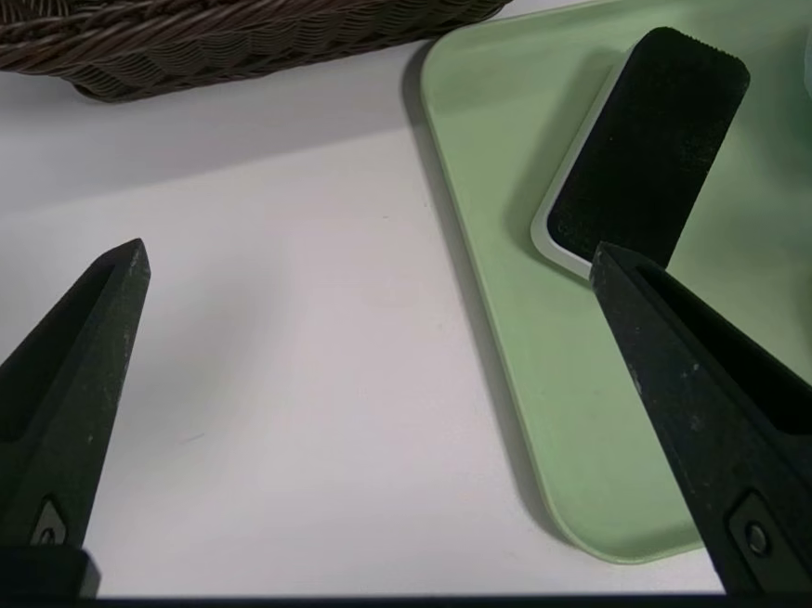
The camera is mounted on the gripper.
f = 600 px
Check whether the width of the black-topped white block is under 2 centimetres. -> Nope
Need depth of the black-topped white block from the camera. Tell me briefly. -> About 27.7 centimetres from the camera.
